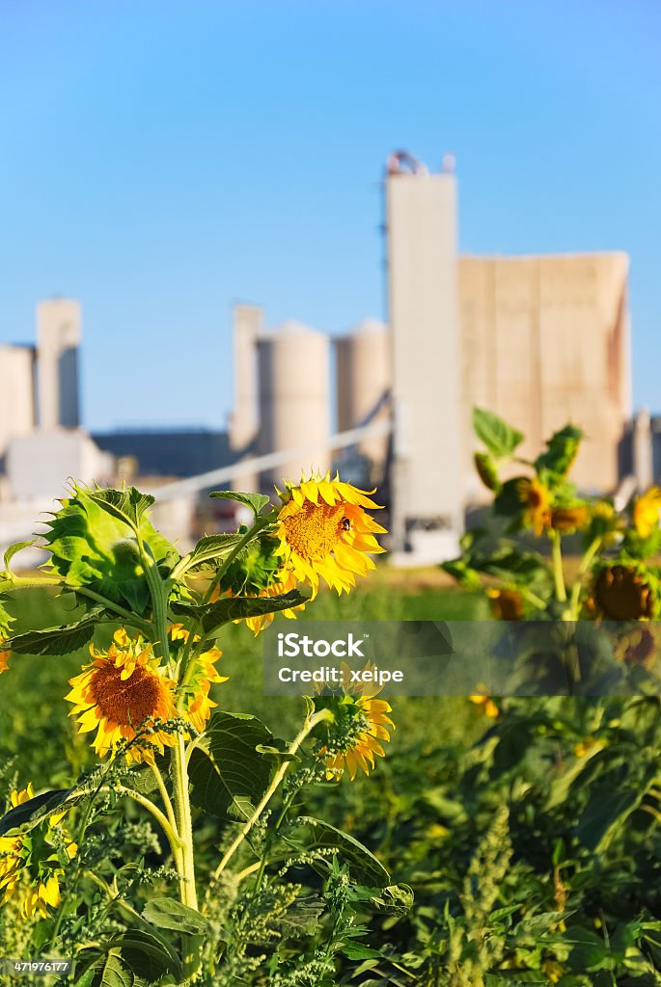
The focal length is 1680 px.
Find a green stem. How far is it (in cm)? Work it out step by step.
Position in the image: (177, 766)
Opposite edges: (137, 537), (193, 975)
Size in the image = sqrt((193 - 137)^2 + (975 - 537)^2) = 442 px
Actual size ≈ 49.5 cm
Depth = focal length * actual size / size in the image = 1680 * 49.5 / 442 = 188.1 cm
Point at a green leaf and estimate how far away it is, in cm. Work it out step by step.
Position in the image: (238, 608)
Opposite edges: (174, 612), (306, 599)
Size in the image = sqrt((306 - 174)^2 + (612 - 599)^2) = 133 px
Actual size ≈ 14.8 cm
Depth = focal length * actual size / size in the image = 1680 * 14.8 / 133 = 186.9 cm
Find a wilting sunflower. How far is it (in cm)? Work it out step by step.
Position in the image: (123, 698)
Opposite edges: (115, 631), (136, 761)
Size in the image = sqrt((136 - 115)^2 + (761 - 631)^2) = 132 px
Actual size ≈ 14.8 cm
Depth = focal length * actual size / size in the image = 1680 * 14.8 / 132 = 188.4 cm
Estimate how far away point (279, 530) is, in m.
1.877
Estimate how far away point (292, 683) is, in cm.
204.3
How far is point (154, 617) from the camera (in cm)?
185.5
